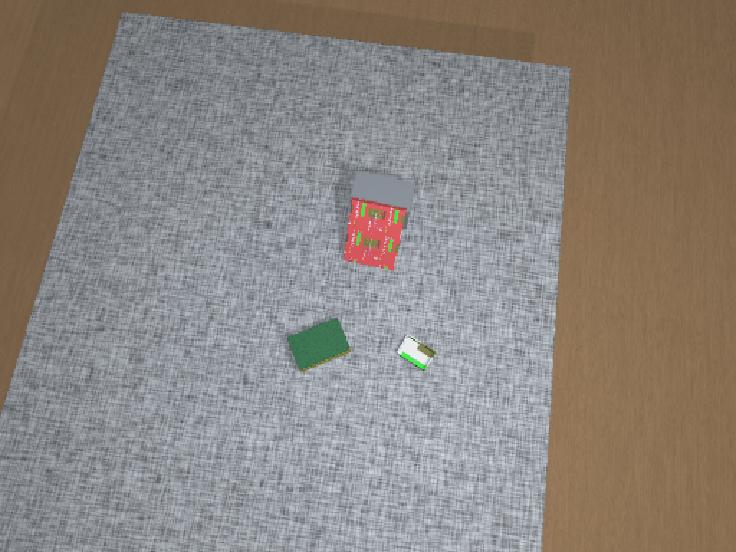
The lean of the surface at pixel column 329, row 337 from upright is 90°.
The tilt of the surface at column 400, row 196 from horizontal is 0°.
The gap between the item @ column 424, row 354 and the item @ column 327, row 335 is 10 centimeters.
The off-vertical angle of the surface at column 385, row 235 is 43°.
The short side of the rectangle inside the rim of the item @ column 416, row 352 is 4 centimeters.
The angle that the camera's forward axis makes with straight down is 15°.
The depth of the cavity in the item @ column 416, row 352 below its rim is 2 centimeters.
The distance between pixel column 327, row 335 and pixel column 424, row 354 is 21 centimeters.
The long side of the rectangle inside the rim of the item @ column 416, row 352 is 6 centimeters.
